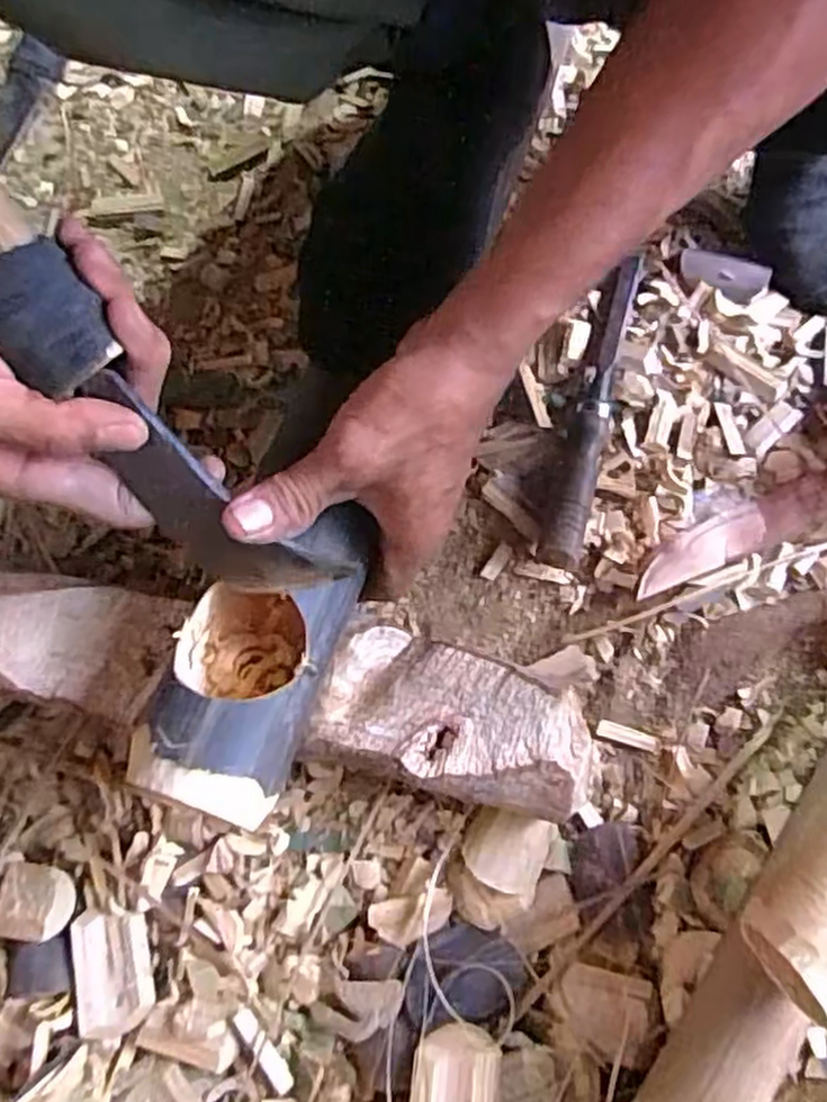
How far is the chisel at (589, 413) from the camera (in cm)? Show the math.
Opposite edges: (619, 264), (556, 567)
Real size ≈ 19.7 cm
Size in the image = √((619 - 556)² + (567 - 264)²) = 309 px
Focal length ≈ 810 px
Depth = focal length × real size / size in the image = 810 × 19.7 / 309 = 51.6 cm
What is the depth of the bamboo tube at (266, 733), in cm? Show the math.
Opposite edges: (341, 505), (214, 817)
Real size ≈ 15.9 cm
Size in the image = √((341 - 214)² + (817 - 505)²) = 337 px
Depth = focal length × real size / size in the image = 810 × 15.9 / 337 = 38.2 cm
